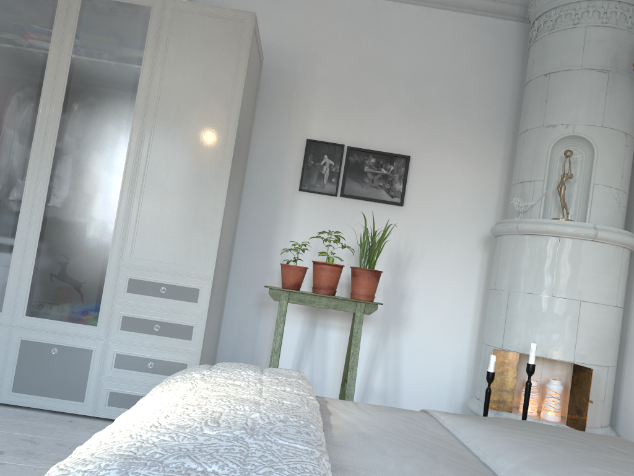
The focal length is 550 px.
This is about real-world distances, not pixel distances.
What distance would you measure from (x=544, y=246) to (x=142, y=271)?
208cm

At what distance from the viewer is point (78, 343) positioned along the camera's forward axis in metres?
2.75

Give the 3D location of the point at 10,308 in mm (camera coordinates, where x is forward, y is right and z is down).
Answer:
(2745, -1531, 304)

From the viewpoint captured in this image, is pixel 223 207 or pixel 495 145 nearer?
pixel 223 207

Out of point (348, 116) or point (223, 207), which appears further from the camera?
point (348, 116)

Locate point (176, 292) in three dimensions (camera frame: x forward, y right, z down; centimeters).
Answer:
(278, -71, 22)

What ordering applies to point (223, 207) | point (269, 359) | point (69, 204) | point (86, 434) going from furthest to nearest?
point (69, 204)
point (269, 359)
point (223, 207)
point (86, 434)

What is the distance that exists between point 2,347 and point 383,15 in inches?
118

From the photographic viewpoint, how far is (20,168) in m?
5.30

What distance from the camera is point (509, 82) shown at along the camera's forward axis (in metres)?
3.65

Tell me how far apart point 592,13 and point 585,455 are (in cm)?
272

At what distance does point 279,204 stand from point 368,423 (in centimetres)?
242

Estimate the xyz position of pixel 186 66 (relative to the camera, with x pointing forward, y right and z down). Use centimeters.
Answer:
(284, -67, -94)

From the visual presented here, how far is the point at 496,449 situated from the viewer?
1.10 meters

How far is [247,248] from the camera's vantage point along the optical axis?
3540 mm

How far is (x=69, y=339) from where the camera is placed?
2749mm

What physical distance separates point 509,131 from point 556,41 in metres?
0.69

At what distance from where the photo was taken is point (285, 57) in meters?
3.61

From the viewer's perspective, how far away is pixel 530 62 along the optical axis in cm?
324

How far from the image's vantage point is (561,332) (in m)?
2.80

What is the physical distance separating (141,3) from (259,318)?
6.32 ft

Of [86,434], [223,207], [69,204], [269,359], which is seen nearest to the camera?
[86,434]

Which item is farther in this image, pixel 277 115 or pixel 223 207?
pixel 277 115
